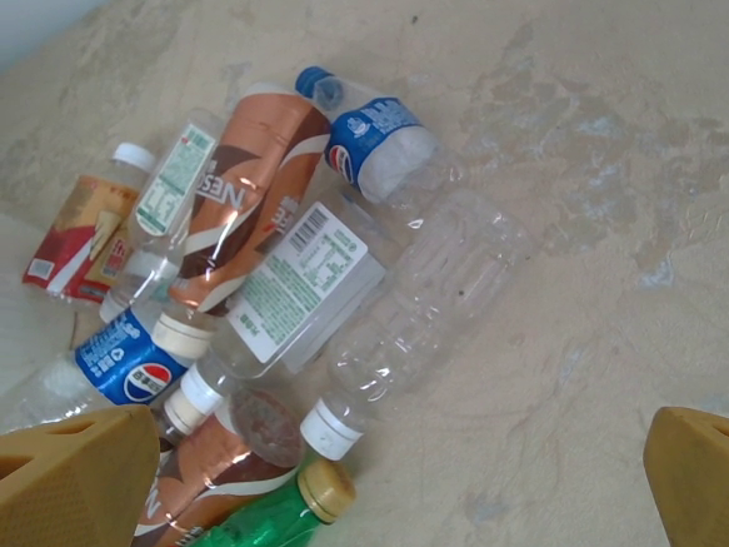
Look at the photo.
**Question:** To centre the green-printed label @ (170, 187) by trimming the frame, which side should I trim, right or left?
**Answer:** Right.

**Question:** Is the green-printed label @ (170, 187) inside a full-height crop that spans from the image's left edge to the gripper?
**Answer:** Yes.

